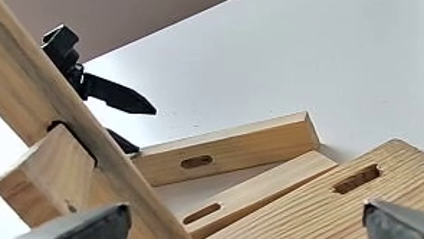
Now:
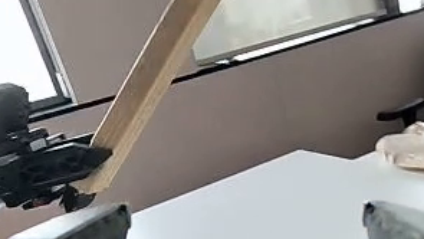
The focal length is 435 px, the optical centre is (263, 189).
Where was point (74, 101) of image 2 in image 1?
out of view
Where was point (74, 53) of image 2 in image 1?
out of view
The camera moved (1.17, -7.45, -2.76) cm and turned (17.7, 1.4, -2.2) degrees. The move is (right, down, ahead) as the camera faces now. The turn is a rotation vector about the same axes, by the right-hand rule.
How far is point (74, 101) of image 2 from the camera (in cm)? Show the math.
Match in image 1: out of view, so can't triangulate
Depth by eye: about 131.1 cm
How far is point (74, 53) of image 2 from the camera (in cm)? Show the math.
Match in image 1: out of view, so can't triangulate
Depth by eye: about 126.5 cm
